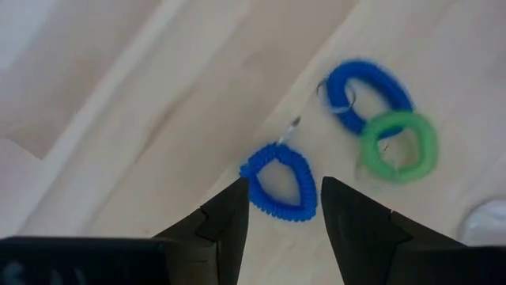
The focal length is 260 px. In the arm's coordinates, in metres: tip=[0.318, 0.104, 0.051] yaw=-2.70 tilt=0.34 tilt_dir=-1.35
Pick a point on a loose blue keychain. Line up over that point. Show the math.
Loose blue keychain: at (278, 181)
Where the gripper would land: (265, 173)
Error right in the picture ≈ 0.009 m
Error up in the picture ≈ -0.007 m
Picture right, in the arm's axes = (cos(yaw), sin(yaw)) = (cos(-2.70), sin(-2.70)) = (-0.904, -0.427)
Picture up, in the arm's axes = (-sin(yaw), cos(yaw)) = (0.427, -0.904)
Move = error right * picture right + error up * picture up = 0.009 * (-0.904, -0.427) + (-0.007) * (0.427, -0.904) = (-0.011, 0.002) m
Target = tip + move = (0.318, 0.104) + (-0.011, 0.002) = (0.307, 0.106) m
Distance to move = sqrt((-0.011)^2 + 0.002^2) = 0.011 m
Lined up to begin with (within 0.02 m)? 0.011 < 0.02, so yes
